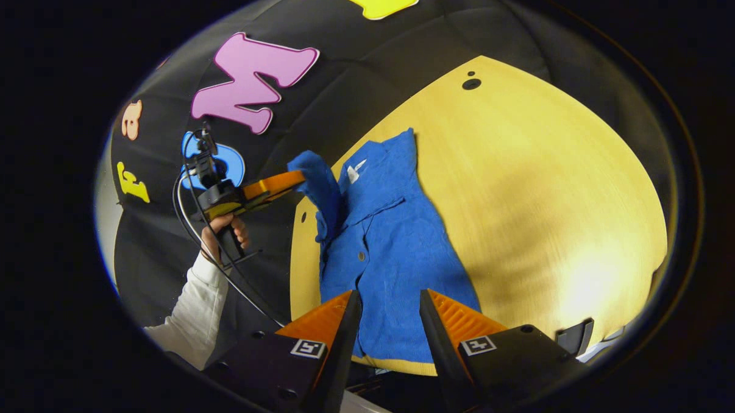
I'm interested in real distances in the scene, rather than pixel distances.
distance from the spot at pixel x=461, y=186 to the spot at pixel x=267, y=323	55.5 inches
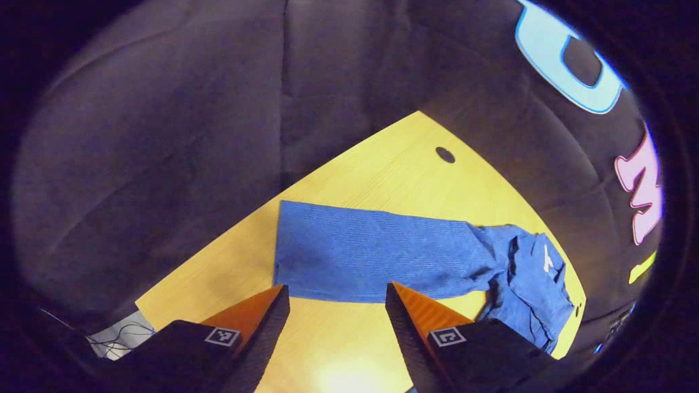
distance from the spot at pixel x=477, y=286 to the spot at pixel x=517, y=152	15.1 inches
